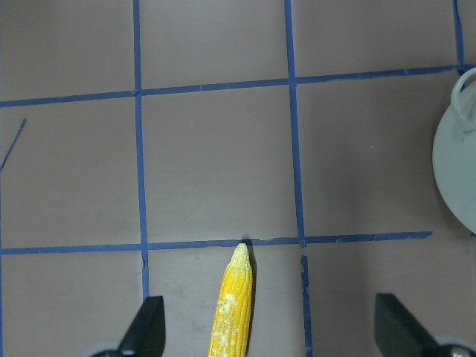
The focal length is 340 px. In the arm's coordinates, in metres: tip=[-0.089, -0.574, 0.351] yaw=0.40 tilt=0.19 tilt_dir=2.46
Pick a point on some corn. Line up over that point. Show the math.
Corn: pixel (228, 338)
Spot straight below the gripper: (269, 231)
Gap right in the picture ≈ -0.058 m
Gap up in the picture ≈ -0.139 m
Picture right, in the arm's axes = (cos(yaw), sin(yaw)) = (cos(0.40), sin(0.40)) = (0.921, 0.389)
Picture up, in the arm's axes = (-sin(yaw), cos(yaw)) = (-0.389, 0.921)
Move = gap right × picture right + gap up × picture up = -0.058 × (0.921, 0.389) + (-0.139) × (-0.389, 0.921) = (0.001, -0.151) m
New position = tip + move = (-0.089, -0.574) + (0.001, -0.151) = (-0.088, -0.725) m
Length of the move = √(0.001² + (-0.151)²) = 0.151 m
Lined up to begin with (within 0.02 m)? 0.151 ≥ 0.02, so no
